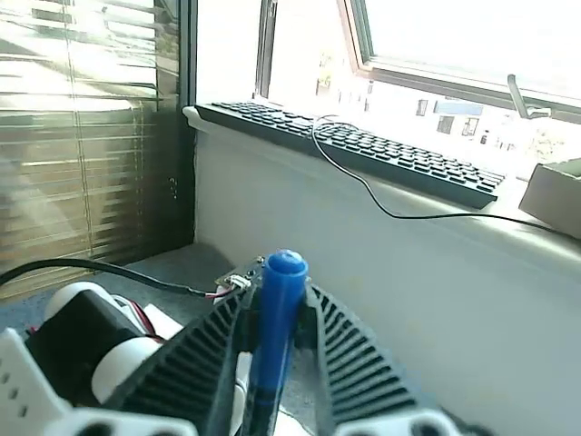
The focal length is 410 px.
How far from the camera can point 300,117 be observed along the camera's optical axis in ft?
2.005

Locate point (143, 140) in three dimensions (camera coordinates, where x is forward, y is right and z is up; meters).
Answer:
(0.711, -0.272, 0.135)

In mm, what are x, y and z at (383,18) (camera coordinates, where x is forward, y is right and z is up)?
(904, 182, 440)

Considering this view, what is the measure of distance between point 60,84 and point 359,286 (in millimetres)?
516

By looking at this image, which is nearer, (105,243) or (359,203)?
(359,203)

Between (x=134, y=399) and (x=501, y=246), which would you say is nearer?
(x=134, y=399)

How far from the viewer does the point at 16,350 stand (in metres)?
0.135

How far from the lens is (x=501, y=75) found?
2.619 feet

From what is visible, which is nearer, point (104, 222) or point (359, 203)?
point (359, 203)

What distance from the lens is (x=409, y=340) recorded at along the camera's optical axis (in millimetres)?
540

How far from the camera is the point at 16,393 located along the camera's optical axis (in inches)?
5.06

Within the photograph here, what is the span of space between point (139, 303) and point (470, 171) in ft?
1.707

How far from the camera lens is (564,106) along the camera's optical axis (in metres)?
0.738

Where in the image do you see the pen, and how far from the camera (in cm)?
(270,355), 12.4 cm

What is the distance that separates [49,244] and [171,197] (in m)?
0.217

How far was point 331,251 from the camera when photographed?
23.14 inches

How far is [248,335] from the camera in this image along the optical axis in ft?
0.383

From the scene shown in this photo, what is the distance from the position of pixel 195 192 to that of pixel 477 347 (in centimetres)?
55.3
